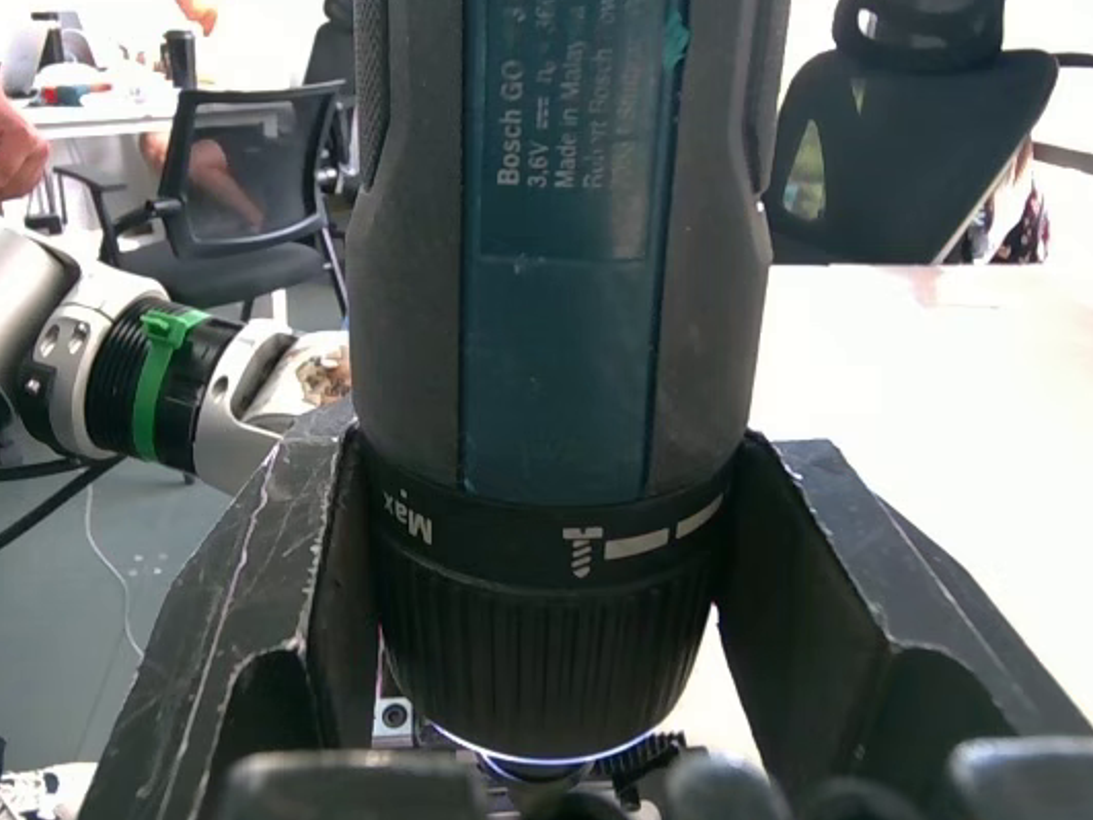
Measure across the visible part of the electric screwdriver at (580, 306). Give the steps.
Actual size ≈ 3.5 cm
Opposite edges: (351, 304), (760, 308)
Apparent size = √((760 - 351)² + (308 - 304)²) = 409 px
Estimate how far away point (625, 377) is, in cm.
6.5
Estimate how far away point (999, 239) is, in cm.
115.3
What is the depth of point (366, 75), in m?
0.065
